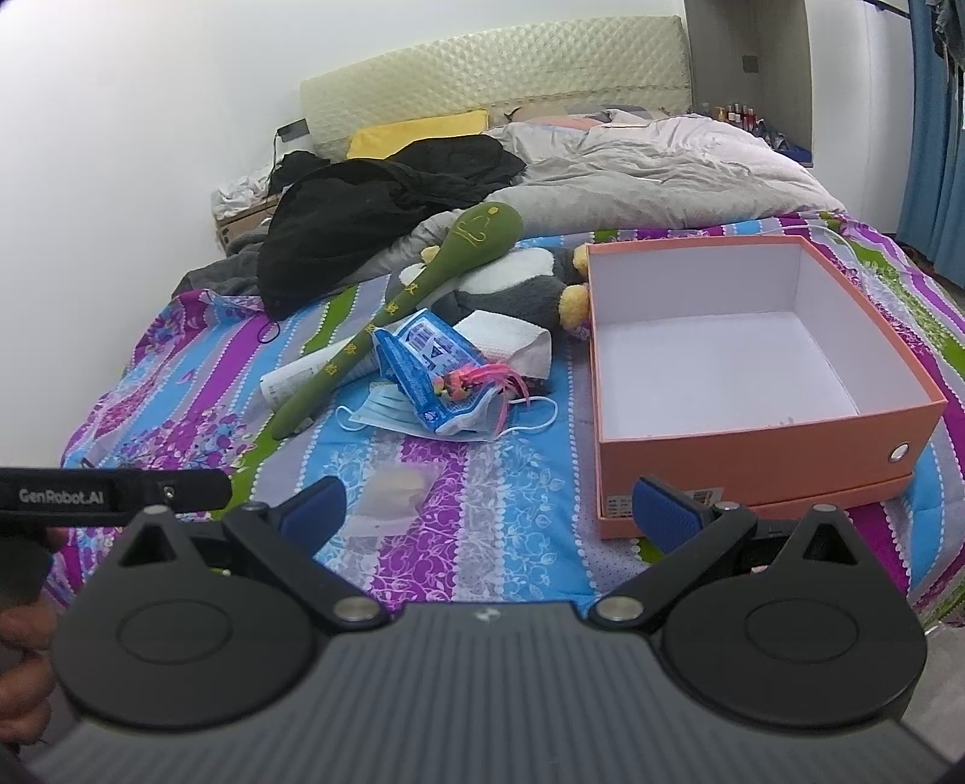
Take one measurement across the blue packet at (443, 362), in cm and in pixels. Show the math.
Physical size: about 9.3 cm
Endpoints: (406, 395), (469, 341)
Size in the image = sqrt((469 - 406)^2 + (395 - 341)^2) = 83 px
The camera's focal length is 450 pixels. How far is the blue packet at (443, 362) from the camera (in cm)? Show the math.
Distance = focal length * physical size / size in the image = 450 * 9.3 / 83 = 50.4 cm
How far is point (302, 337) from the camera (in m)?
0.72
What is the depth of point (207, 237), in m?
1.69
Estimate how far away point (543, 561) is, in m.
0.34
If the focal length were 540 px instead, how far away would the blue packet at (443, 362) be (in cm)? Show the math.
Distance = focal length * physical size / size in the image = 540 * 9.3 / 83 = 60.5 cm
